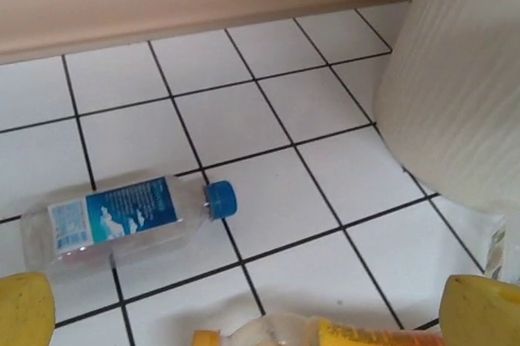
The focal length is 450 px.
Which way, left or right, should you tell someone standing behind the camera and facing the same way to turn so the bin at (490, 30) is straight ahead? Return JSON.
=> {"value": "right"}
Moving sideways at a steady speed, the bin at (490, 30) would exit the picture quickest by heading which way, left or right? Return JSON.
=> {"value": "right"}
